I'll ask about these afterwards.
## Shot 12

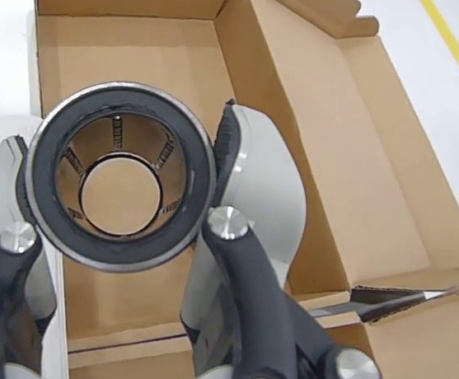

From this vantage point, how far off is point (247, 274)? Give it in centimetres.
8.4
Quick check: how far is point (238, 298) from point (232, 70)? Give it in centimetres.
37.8
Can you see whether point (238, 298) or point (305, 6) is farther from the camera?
point (305, 6)
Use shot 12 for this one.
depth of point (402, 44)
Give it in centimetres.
167.7
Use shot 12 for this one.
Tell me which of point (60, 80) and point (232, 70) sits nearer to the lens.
point (60, 80)
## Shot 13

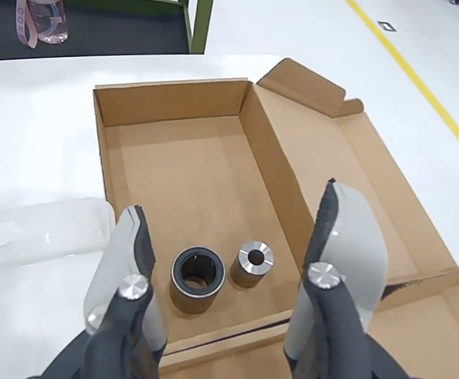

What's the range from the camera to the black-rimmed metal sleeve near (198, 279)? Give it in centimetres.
33.3
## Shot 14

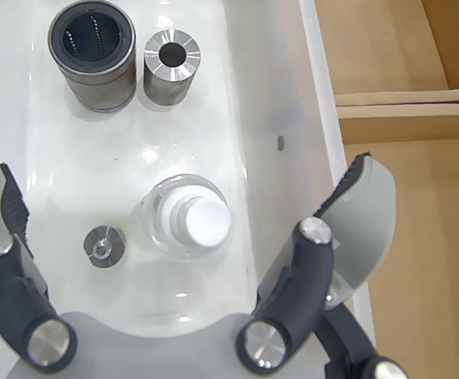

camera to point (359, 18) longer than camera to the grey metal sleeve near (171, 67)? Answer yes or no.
yes
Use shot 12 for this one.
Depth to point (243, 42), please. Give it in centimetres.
40.8
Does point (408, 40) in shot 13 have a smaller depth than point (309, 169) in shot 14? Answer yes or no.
no
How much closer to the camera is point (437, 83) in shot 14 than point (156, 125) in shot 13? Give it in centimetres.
17.0
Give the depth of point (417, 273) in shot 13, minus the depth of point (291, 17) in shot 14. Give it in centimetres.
27.1
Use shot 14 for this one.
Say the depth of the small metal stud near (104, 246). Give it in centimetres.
16.2
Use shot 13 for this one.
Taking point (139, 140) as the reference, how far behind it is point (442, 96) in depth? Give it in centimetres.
139.2
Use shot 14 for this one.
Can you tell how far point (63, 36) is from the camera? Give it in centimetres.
14.4
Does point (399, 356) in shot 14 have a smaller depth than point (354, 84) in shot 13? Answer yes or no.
yes
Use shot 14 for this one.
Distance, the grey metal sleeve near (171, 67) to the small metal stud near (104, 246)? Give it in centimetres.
11.9
